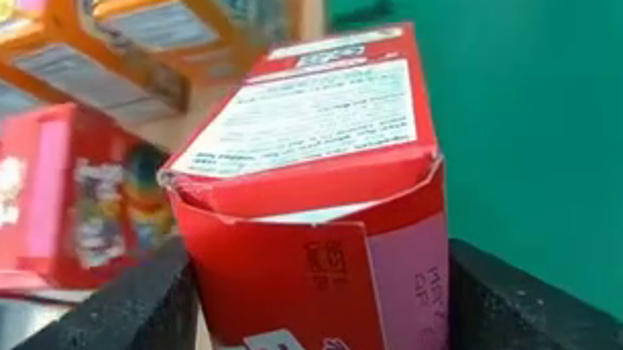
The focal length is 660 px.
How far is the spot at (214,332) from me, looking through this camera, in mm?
Its depth is about 97 mm.
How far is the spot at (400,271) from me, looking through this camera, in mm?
Its depth is about 86 mm.
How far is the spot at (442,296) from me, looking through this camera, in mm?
Its depth is about 94 mm.
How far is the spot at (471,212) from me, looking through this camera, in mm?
Its depth is about 455 mm.
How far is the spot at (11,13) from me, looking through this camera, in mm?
Its depth is about 281 mm.
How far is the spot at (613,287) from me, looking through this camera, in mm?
Its depth is about 410 mm.
